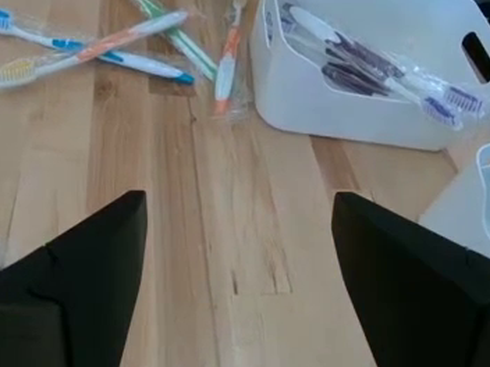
| sideways and up-down fingertip shift to the white bin seen at (412, 17) (inches; positive means right and up) | [7.6, 0.3] |
| the white bin seen at (412, 17) depth estimate (inches) | 16.8 |
